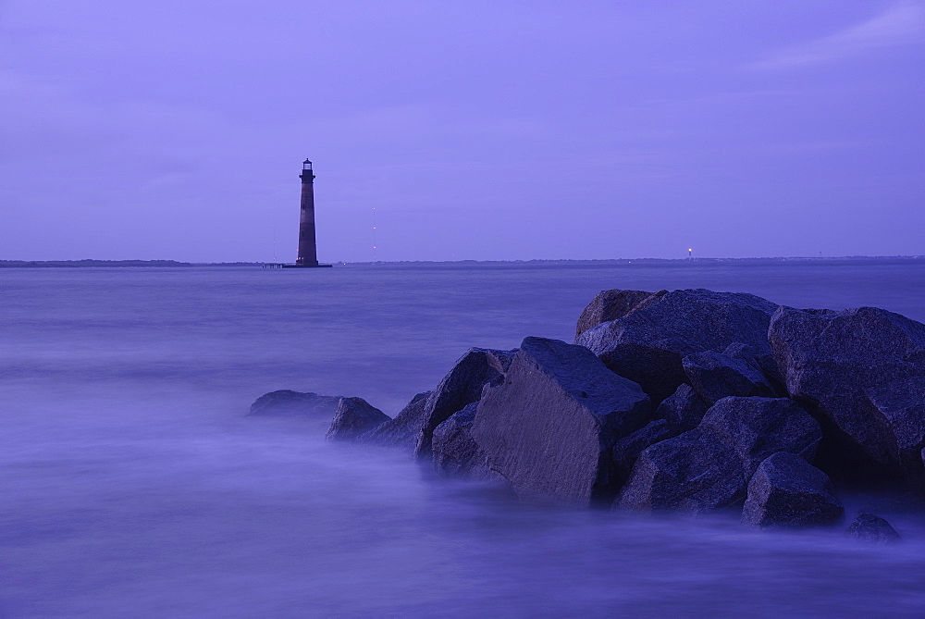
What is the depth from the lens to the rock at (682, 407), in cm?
571.9
